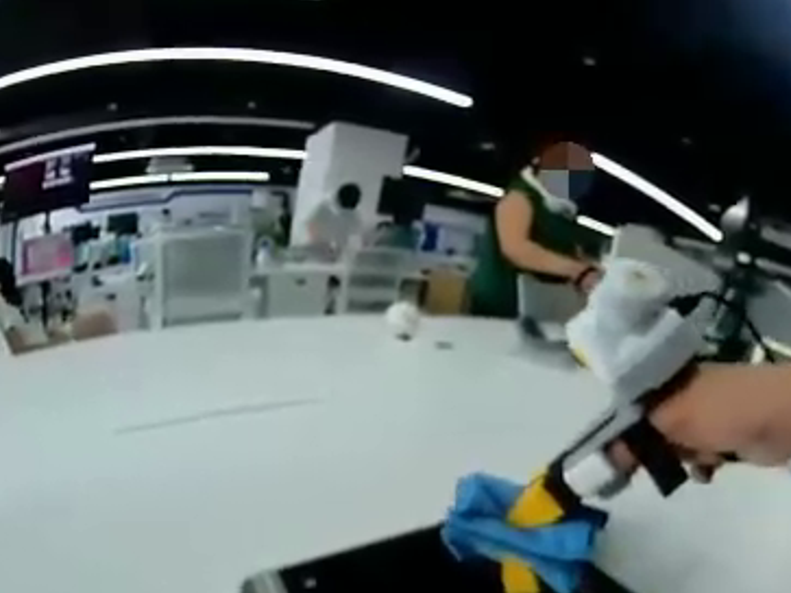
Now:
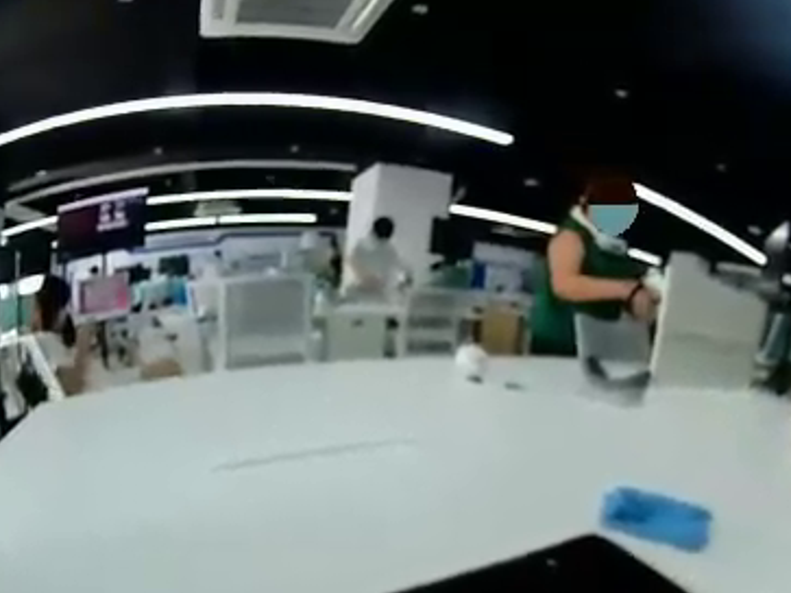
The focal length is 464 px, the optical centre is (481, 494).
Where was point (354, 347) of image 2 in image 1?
[294, 305]
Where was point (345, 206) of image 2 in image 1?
[298, 164]
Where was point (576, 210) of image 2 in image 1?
[527, 171]
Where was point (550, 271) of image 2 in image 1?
[497, 233]
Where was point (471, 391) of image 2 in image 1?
[399, 348]
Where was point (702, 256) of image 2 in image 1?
[659, 229]
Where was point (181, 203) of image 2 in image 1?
[134, 160]
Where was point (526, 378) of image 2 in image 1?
[458, 337]
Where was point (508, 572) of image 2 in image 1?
[402, 549]
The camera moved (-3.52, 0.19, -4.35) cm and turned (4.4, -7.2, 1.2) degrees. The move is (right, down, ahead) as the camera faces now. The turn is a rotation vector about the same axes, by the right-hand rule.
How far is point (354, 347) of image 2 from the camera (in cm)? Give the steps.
Same point in image 1: (294, 305)
Lens distortion: too large to triangulate
Depth by eye ≈ 288.0 cm
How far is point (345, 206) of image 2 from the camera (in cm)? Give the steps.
Same point in image 1: (298, 164)
Lens distortion: too large to triangulate
Depth by eye ≈ 548.7 cm
